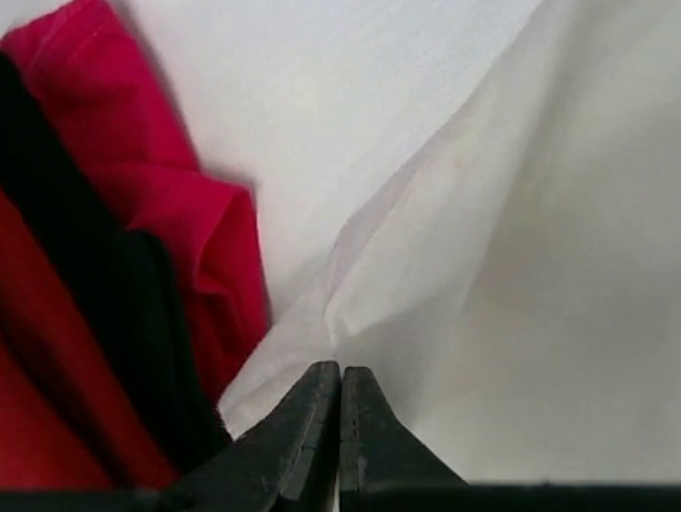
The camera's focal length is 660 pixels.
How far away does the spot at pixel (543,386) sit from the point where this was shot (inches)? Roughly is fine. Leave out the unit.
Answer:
7
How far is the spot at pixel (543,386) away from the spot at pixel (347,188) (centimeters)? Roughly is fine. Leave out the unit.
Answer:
8
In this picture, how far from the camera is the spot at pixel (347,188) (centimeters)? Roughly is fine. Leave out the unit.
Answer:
18
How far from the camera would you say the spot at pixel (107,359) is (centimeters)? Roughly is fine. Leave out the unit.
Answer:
18
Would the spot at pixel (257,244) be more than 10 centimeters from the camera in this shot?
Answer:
yes
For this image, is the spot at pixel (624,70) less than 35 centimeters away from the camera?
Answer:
yes
